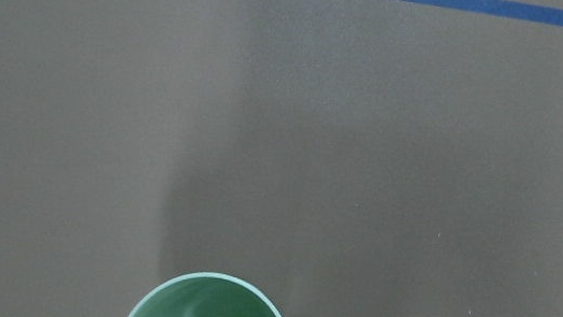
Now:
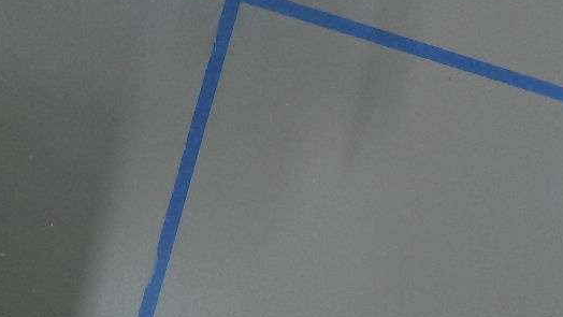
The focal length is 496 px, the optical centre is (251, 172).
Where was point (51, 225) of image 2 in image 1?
[468, 311]
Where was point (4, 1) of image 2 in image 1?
[399, 72]
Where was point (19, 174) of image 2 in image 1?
[429, 254]
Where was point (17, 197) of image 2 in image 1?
[429, 280]
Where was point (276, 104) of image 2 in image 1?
out of view
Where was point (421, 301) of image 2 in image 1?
out of view
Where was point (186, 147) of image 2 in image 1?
out of view
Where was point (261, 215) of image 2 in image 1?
out of view
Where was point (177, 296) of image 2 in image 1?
out of view
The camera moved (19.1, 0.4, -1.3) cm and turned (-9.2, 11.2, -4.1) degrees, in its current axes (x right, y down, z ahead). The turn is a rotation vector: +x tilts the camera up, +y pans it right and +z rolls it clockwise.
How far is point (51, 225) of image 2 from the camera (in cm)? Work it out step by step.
Same point in image 1: (468, 311)
Lens distortion: small
With the camera's turn undone = (468, 311) rotated by (9.2, -11.2, 4.1) degrees = (349, 233)
Shift in x = 349 - 51 = 298 px
Pixels from centre = 349 - 251 = 98 px
Depth = (focal length · move right - pixels from centre · move ahead) / shift = (496 · 19.1 - 98 · (-1.3)) / 298 = (9473.6 - (-127.4)) / 298 = 9601 / 298 = 32.2 cm
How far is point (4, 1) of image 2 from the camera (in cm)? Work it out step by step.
Same point in image 1: (399, 72)
Lens distortion: small
With the camera's turn undone = (399, 72) rotated by (9.2, -11.2, 4.1) degrees = (312, -1)
Shift in x = 312 - 4 = 308 px
Pixels from centre = 312 - 251 = 61 px
Depth = (focal length · move right - pixels from centre · move ahead) / shift = (496 · 19.1 - 61 · (-1.3)) / 308 = (9473.6 - (-79.3)) / 308 = 9552.9 / 308 = 31.0 cm
